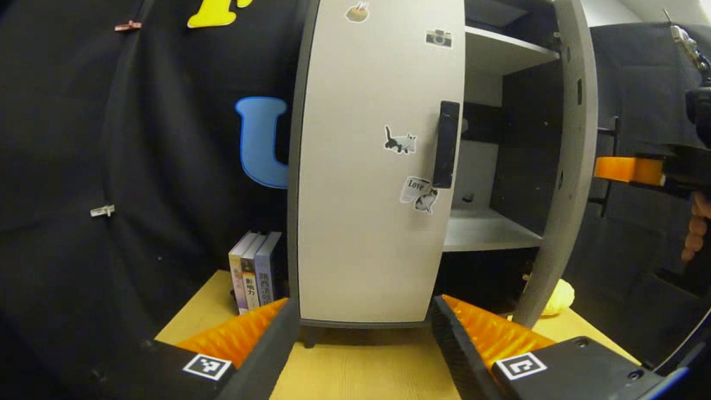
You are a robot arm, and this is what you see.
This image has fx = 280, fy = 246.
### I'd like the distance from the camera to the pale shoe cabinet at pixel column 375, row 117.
Approx. 38.6 centimetres.

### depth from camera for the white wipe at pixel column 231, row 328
White wipe not visible.

